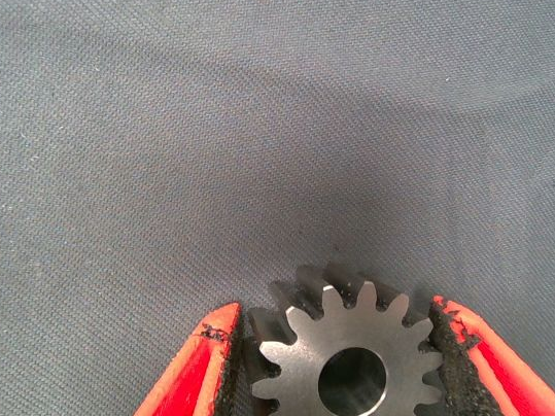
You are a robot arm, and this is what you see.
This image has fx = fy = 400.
Query: Compute the depth of the spot at pixel (496, 152) in camera coordinates.
Result: 11.0 cm
Query: The smaller gear at (346, 379) and the spot at pixel (496, 152): distance?
Result: 7.6 cm
Query: depth from camera for the smaller gear at (346, 379)
Result: 8.7 cm
Query: From this vantage point, how far off is the spot at pixel (376, 201)?
Result: 10.5 cm
Query: Depth estimate for the spot at pixel (142, 382), please.
Result: 9.6 cm
Query: Can you tell me which is farther away, the spot at pixel (221, 312) or the spot at pixel (519, 13)?
Result: the spot at pixel (519, 13)
Query: depth of the spot at pixel (230, 215)
Result: 9.9 cm
Query: So how far away from us is the spot at pixel (273, 27) in this picture?
Result: 9.9 cm
